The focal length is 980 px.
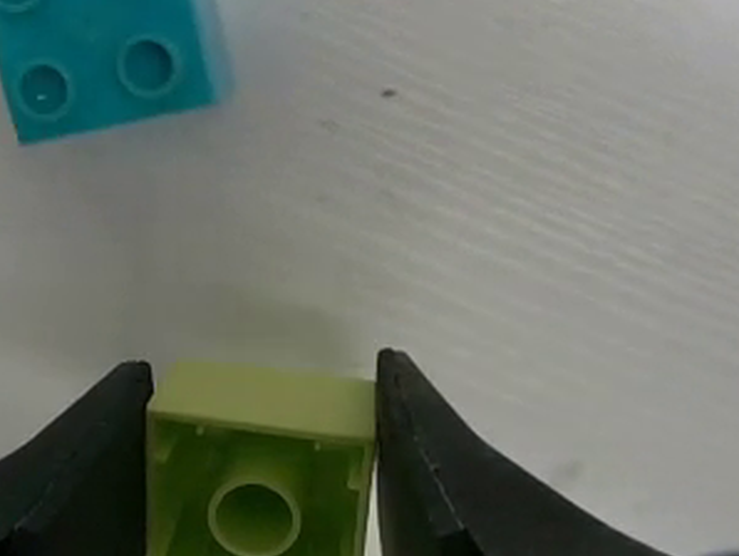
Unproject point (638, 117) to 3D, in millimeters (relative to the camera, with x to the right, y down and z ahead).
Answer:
(43, -26, 160)

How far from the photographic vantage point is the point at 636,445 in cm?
17.7

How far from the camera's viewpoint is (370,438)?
132 mm

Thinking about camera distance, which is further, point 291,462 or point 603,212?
point 603,212

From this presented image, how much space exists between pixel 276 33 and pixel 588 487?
97 millimetres

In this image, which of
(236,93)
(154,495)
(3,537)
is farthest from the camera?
(236,93)

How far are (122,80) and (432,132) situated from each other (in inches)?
2.03

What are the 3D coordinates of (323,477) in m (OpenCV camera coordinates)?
(-0.007, 0.029, 0.142)

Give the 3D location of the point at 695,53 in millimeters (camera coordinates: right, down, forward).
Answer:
(51, -35, 157)

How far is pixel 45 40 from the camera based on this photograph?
13.8cm

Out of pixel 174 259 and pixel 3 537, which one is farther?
pixel 174 259

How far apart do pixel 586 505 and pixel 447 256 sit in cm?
5.3

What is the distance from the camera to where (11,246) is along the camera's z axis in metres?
0.168

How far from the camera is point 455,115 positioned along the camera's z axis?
16.0 cm

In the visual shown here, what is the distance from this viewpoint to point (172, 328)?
172 millimetres

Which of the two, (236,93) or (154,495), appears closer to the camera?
(154,495)

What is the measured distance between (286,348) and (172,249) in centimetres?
2.6

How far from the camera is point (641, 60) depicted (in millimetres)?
157

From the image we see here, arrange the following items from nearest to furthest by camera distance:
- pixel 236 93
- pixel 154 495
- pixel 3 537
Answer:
pixel 3 537 → pixel 154 495 → pixel 236 93

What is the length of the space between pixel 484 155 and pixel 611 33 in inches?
1.07

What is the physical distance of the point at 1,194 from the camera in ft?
0.541

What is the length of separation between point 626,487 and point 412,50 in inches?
3.39

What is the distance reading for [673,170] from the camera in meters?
0.162
